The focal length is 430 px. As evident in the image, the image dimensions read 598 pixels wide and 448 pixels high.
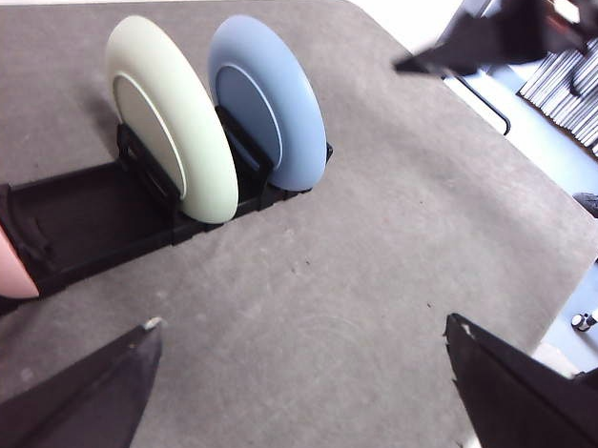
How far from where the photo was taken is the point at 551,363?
22.35 inches

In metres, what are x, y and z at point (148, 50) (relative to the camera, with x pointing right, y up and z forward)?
(-0.116, 0.134, 0.336)

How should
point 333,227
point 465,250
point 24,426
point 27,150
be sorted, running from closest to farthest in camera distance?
point 24,426
point 27,150
point 333,227
point 465,250

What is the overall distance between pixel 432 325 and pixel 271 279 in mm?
206

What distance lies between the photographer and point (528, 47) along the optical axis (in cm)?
34.7

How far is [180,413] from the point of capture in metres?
0.365

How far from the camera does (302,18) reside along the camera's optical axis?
2.975 feet

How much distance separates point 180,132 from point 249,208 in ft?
0.644

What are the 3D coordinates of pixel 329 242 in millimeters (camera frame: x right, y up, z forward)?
(39, -24, 546)

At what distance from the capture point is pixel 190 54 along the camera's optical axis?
0.685m

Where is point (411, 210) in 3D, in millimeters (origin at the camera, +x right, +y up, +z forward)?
(169, 21, 648)

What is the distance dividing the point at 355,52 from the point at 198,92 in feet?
2.159

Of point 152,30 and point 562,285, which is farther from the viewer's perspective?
point 562,285

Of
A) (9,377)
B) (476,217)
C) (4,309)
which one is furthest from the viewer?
(476,217)

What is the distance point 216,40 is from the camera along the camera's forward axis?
451 mm

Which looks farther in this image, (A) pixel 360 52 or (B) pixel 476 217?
(A) pixel 360 52

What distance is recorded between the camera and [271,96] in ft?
1.353

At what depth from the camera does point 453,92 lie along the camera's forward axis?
3.137 feet

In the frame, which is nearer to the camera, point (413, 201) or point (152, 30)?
point (152, 30)

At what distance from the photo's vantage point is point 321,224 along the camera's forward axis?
1.840ft

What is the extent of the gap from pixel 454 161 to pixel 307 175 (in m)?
0.412

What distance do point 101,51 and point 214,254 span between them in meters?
0.354

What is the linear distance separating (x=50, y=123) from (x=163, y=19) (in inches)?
12.35
